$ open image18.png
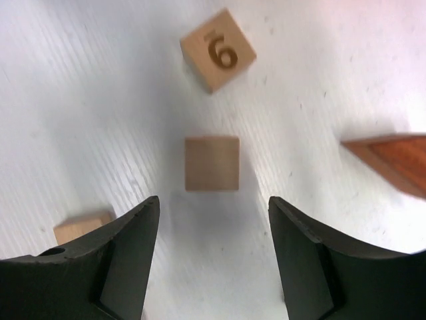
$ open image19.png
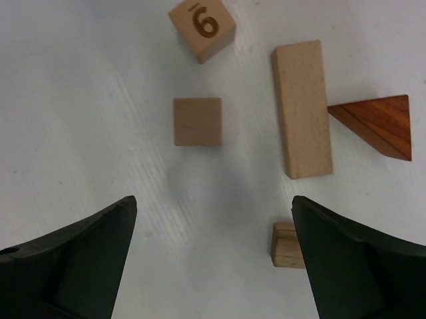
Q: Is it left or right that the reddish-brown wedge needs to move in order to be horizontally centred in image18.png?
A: left
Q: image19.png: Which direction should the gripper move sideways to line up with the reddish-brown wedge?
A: right
